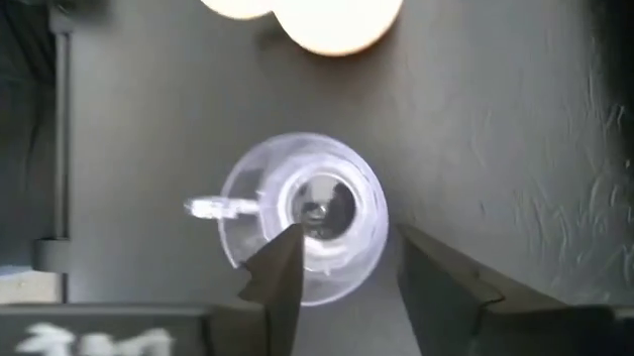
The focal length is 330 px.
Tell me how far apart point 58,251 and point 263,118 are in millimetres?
198

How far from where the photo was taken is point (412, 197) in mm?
210

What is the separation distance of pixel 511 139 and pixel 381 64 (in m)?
0.094

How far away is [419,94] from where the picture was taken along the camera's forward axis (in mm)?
211

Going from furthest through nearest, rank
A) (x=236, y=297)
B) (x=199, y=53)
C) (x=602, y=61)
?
(x=199, y=53) → (x=602, y=61) → (x=236, y=297)

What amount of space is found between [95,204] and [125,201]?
0.089 feet

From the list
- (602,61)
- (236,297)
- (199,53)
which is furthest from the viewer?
(199,53)

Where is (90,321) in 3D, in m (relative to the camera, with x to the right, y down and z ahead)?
(-0.024, 0.015, 0.035)

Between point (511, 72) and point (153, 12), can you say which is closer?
point (511, 72)

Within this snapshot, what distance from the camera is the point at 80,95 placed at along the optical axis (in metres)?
0.258

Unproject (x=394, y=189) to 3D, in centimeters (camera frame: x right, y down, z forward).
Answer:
(5.0, 0.7, 21.2)

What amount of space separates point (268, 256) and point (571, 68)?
219 mm

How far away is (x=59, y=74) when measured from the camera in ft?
0.871

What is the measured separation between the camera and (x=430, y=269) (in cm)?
7.6

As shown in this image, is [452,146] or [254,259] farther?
[452,146]

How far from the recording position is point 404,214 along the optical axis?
21.0cm

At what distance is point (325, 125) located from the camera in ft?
0.728

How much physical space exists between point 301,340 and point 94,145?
0.216 m

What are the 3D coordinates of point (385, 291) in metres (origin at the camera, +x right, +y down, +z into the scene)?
(0.044, 0.075, 0.212)

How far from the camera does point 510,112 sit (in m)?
0.200

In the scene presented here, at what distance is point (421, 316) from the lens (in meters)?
0.083

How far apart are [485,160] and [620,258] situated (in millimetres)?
93

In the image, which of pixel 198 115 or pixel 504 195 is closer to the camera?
pixel 504 195
